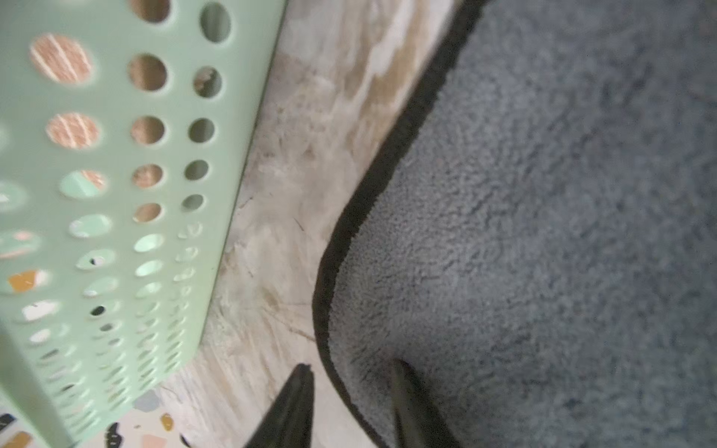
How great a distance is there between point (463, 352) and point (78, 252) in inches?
4.53

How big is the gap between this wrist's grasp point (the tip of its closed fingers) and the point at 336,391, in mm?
27

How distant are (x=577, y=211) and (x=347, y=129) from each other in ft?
0.199

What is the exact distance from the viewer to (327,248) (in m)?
0.094

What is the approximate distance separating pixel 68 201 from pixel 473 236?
0.101 m

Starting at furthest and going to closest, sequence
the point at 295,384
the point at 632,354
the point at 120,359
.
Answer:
the point at 120,359
the point at 295,384
the point at 632,354

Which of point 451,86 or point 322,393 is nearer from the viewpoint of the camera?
point 451,86

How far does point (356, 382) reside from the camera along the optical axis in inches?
4.05

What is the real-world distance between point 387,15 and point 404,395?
9.8 cm

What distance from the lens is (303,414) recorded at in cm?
7.7

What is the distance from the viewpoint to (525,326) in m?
0.063

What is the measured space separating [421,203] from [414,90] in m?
0.027

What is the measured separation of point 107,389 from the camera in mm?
129

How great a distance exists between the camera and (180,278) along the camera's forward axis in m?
0.117

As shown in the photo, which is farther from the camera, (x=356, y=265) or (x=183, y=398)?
(x=183, y=398)

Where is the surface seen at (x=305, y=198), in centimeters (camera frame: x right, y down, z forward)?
(-1.9, -1.0, 9.4)

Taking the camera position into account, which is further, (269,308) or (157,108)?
(269,308)

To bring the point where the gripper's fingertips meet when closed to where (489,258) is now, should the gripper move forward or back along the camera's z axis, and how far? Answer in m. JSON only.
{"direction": "back", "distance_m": 0.032}

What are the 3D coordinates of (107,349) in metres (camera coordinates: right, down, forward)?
(-0.110, 0.050, 0.110)

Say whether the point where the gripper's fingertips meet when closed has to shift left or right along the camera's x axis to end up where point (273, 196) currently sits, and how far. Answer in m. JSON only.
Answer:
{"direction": "left", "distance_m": 0.034}

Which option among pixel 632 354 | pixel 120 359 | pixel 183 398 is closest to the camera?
pixel 632 354

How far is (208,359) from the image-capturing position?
0.628ft

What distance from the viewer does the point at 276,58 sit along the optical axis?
8.2cm

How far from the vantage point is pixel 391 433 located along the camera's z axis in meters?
0.100

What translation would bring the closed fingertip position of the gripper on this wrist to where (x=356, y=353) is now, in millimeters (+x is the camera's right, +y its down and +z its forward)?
(0, -5, 3)

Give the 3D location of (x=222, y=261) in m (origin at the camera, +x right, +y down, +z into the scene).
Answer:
(-0.073, 0.017, 0.138)

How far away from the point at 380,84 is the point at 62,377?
0.156 meters
